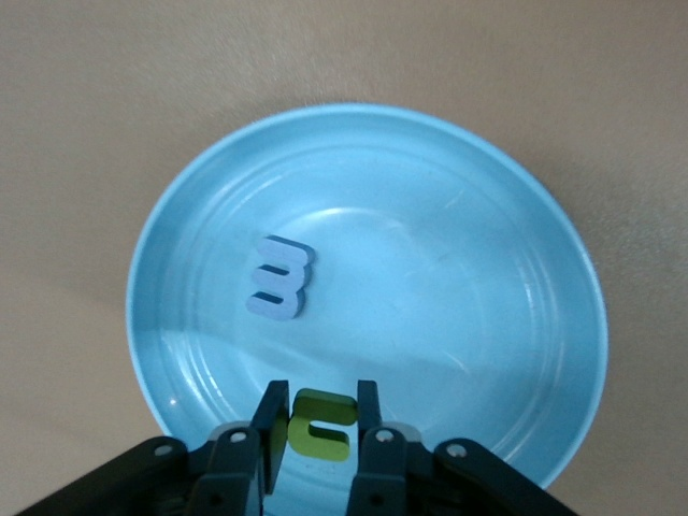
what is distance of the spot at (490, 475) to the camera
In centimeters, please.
about 10 centimeters
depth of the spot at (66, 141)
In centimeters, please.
about 20 centimeters
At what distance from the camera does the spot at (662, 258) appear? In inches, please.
about 7 inches
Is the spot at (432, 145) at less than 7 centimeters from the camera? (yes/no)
no
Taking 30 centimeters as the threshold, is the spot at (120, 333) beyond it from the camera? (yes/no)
no
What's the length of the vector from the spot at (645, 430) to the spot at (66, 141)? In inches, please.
about 12 inches
